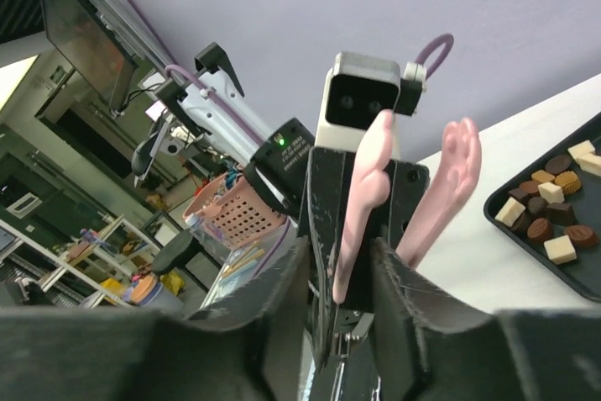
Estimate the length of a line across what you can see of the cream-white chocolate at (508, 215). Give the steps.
Physical size ~ 3.5 cm
Edge pixels: (502, 223), (518, 202)
Size in pixels = sqrt((518 - 502)**2 + (223 - 202)**2) = 26 px
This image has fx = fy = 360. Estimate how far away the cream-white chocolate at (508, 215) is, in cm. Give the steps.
Distance from the camera = focal length * physical size / size in pixels = 360 * 3.5 / 26 = 48.5 cm
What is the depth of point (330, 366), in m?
0.513
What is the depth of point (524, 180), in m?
0.523
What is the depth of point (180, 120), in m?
0.422
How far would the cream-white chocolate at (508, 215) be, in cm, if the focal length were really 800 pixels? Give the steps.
Distance from the camera = focal length * physical size / size in pixels = 800 * 3.5 / 26 = 107.7 cm
